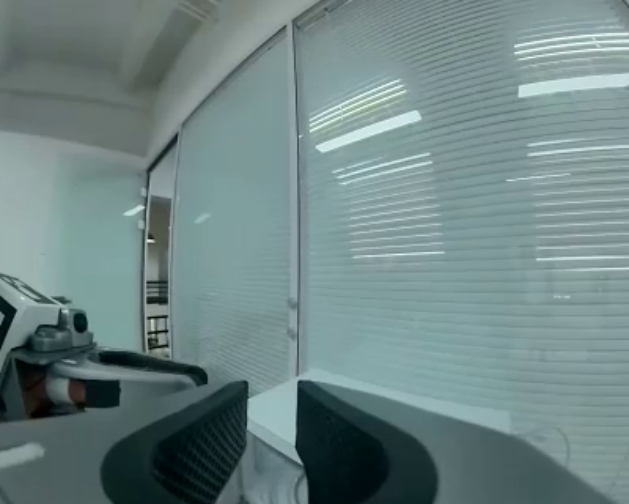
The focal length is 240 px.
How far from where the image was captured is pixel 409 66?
602 millimetres

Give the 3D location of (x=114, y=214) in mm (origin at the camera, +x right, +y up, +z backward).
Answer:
(-2068, 429, -1948)

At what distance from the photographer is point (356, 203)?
685 millimetres

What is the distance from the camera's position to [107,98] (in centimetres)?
187.1

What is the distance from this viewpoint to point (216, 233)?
1.132 meters

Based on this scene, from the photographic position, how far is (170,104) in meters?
1.859

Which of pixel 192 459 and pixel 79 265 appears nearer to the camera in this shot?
pixel 192 459

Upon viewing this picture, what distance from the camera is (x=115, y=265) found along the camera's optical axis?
6.326 feet

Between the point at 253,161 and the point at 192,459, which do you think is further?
the point at 253,161

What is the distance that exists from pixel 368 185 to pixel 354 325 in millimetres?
395

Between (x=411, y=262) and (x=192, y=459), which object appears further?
(x=411, y=262)

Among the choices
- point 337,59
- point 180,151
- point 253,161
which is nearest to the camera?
point 337,59

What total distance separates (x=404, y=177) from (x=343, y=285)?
34.0cm

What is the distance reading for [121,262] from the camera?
78.00 inches

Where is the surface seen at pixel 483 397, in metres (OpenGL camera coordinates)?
(0.399, -0.319, -0.441)

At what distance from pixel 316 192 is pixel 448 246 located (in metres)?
0.422

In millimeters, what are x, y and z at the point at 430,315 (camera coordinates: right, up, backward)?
(281, -148, -543)

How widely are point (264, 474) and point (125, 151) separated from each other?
3.073m

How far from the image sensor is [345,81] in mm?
731

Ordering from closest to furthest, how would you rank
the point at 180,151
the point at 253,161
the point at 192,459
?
the point at 192,459 < the point at 253,161 < the point at 180,151

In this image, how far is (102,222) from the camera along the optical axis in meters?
1.855

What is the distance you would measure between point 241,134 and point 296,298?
2.736ft

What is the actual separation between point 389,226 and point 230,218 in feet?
2.423
